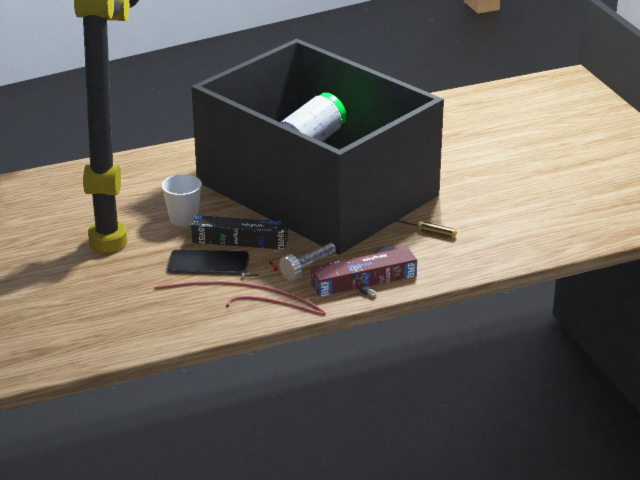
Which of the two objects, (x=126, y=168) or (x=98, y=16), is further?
(x=126, y=168)

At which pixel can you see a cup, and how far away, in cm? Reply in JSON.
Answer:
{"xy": [182, 198], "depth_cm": 287.6}

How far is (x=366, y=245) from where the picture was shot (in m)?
2.865

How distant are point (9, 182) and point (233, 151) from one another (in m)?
0.490

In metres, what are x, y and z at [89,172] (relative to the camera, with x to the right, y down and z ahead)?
(-0.429, -0.126, 2.769)

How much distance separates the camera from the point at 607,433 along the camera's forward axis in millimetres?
3525

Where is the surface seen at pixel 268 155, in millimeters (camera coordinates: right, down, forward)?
(-99, -163, 2865)

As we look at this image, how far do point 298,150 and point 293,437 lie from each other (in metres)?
0.961

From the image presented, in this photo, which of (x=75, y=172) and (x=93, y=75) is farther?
(x=75, y=172)

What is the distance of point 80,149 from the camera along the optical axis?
4675mm

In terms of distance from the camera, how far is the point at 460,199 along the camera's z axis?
300.6 centimetres

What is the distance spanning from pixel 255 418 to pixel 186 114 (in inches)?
61.69

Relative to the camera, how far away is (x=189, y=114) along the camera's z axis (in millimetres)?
4867

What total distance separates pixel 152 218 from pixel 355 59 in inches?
93.55

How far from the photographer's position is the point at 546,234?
114.02 inches

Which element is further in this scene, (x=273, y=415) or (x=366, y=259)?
(x=273, y=415)

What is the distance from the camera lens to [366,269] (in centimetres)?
272.9

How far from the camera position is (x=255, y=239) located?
284.9 centimetres

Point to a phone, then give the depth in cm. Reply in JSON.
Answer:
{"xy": [208, 262], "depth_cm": 280.2}
